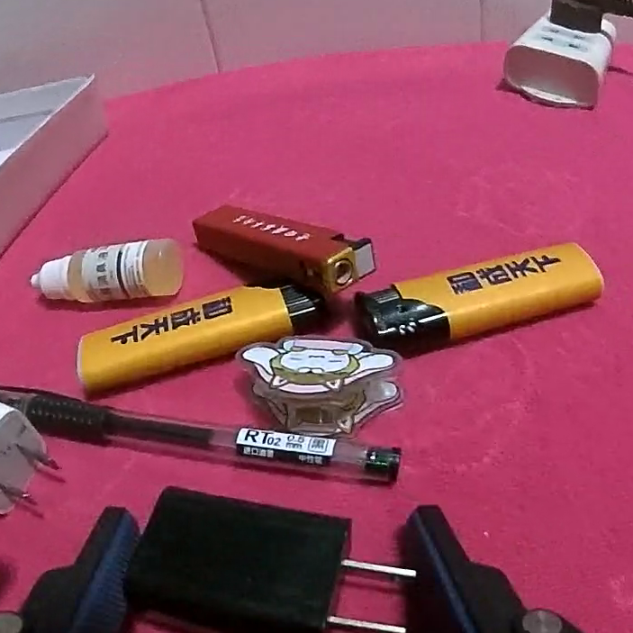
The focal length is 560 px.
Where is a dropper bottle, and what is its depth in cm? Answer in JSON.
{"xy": [109, 273], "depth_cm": 18.7}
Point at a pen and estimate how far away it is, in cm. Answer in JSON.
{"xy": [212, 441], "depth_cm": 14.6}
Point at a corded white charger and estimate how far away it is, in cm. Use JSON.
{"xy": [560, 57], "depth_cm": 23.2}
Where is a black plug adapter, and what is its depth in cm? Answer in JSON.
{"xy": [239, 574], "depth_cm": 10.3}
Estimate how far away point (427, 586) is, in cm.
10.4
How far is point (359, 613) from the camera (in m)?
0.115
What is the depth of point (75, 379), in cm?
17.9
